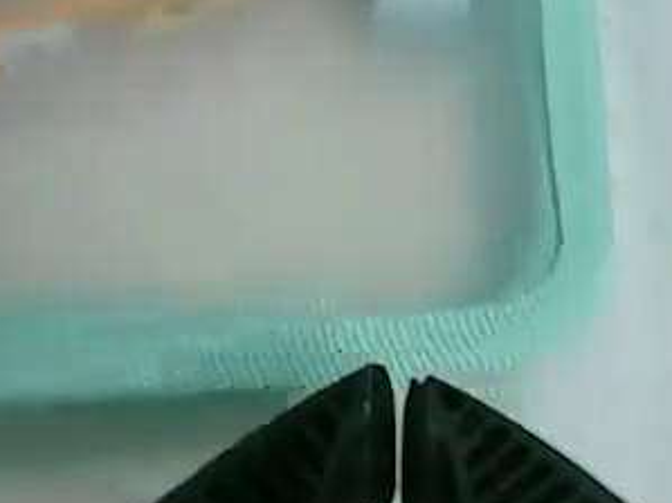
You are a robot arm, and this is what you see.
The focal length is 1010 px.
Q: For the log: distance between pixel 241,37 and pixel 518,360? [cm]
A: 8.8 cm
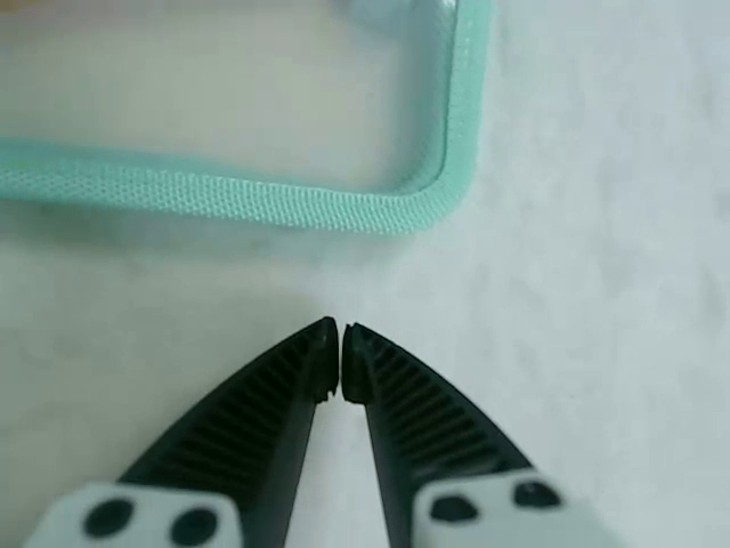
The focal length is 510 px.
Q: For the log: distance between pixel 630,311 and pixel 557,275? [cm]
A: 3.1 cm
